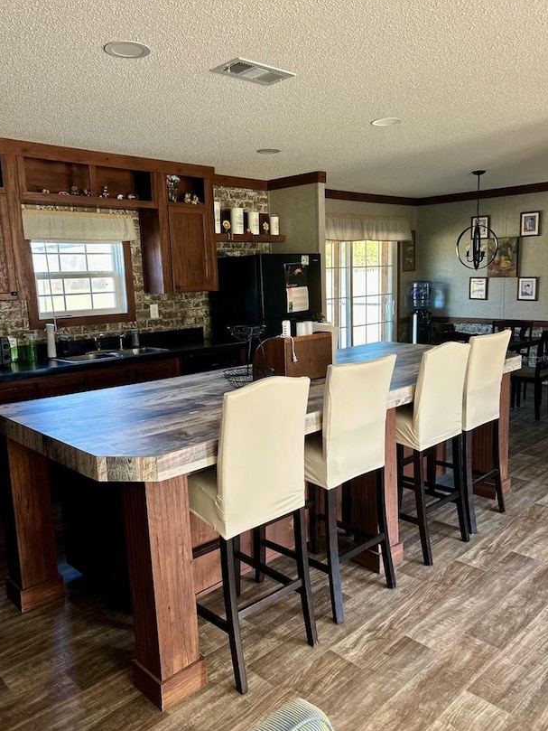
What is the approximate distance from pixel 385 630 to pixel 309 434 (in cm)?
90

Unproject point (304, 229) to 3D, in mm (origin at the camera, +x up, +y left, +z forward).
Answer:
(1372, -311, 5592)

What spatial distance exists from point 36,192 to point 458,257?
5274 mm

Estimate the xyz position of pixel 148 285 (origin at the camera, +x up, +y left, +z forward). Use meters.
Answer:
(0.72, 1.13, 4.99)

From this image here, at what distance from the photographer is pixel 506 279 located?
7.10 m

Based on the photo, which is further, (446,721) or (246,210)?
(246,210)

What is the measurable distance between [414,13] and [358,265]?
16.7ft

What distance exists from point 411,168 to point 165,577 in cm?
468

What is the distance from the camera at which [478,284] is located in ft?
24.2

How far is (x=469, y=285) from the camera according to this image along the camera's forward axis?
7.45 m

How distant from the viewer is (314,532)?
3026mm

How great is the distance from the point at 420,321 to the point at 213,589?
18.5ft

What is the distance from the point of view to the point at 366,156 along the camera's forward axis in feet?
15.6

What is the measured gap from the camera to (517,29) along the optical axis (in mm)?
2288

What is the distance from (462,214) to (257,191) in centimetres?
316

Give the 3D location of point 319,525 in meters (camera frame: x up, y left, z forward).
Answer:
(-0.91, -0.26, 3.17)

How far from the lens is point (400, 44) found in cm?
241

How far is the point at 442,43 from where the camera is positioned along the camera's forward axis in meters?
2.41

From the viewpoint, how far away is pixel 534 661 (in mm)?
2183

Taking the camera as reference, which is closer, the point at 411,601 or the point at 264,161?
the point at 411,601

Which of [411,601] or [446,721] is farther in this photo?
[411,601]

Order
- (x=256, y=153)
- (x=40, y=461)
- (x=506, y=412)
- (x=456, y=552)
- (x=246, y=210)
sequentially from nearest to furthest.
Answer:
(x=40, y=461)
(x=456, y=552)
(x=506, y=412)
(x=256, y=153)
(x=246, y=210)

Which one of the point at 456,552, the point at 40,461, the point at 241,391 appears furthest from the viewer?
the point at 456,552
